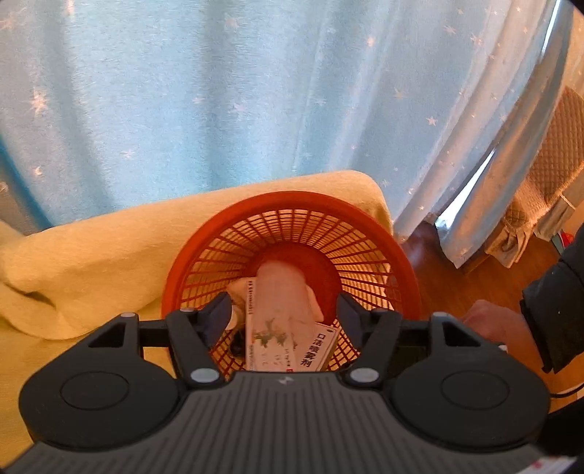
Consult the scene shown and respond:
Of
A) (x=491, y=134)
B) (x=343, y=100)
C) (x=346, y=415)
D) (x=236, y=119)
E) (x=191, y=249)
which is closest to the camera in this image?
(x=346, y=415)

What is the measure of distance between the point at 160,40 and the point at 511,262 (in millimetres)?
1164

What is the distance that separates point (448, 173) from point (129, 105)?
0.820 metres

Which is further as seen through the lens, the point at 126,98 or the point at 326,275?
the point at 326,275

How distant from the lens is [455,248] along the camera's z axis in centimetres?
96.1

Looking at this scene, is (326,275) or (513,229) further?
(513,229)

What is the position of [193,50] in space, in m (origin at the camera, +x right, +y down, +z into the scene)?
(-0.099, -0.195, 0.233)

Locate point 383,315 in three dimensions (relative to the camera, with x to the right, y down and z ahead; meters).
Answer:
(0.036, 0.031, 0.094)

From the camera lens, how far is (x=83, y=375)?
1.94 inches

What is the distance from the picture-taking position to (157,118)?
0.284 m

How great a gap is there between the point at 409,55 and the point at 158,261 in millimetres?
478

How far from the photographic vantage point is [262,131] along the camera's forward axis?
0.365m

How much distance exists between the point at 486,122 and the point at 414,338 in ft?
2.682

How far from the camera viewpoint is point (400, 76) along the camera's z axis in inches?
15.27

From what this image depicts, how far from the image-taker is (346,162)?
54.8cm

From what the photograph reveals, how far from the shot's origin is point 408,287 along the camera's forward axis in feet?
0.650

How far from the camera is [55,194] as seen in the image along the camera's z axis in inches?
10.81

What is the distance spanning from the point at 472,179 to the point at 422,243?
361 mm

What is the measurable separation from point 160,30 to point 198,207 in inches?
7.85

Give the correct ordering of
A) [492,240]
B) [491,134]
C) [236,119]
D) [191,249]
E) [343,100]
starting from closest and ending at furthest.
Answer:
[191,249], [236,119], [343,100], [491,134], [492,240]

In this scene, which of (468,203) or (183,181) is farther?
(468,203)

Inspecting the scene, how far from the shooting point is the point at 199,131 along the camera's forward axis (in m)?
0.325

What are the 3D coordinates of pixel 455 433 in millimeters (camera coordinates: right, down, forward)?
(34, 41, 36)
